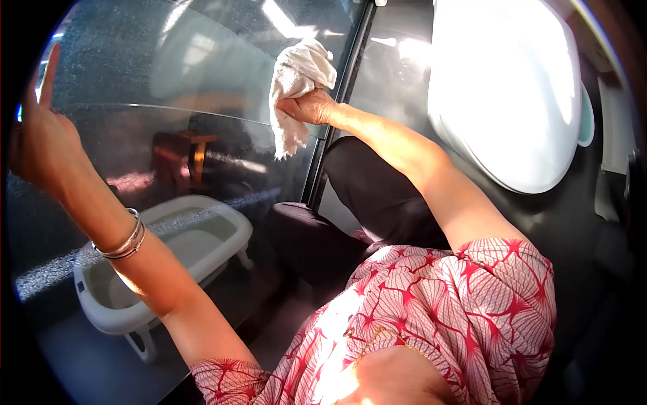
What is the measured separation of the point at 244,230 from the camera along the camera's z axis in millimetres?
734

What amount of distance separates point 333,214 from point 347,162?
36.9cm

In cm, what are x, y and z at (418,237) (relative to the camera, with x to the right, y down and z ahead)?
(17.9, 6.7, 36.3)

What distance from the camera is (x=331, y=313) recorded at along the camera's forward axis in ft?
0.719

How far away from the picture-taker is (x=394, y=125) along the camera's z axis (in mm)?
302

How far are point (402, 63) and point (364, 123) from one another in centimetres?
45.8

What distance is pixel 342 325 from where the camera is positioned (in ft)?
0.656

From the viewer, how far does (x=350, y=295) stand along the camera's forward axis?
0.239 m

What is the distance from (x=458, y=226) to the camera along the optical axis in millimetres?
182

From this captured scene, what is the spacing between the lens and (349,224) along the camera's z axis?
29.87 inches

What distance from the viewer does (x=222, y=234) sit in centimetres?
84.6

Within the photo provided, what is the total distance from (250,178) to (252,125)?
0.450 metres

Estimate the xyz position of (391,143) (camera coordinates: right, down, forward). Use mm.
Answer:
(104, -91, 301)

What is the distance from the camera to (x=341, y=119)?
1.131 feet

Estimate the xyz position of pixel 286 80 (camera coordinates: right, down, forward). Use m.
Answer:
(-0.066, -0.208, 0.308)
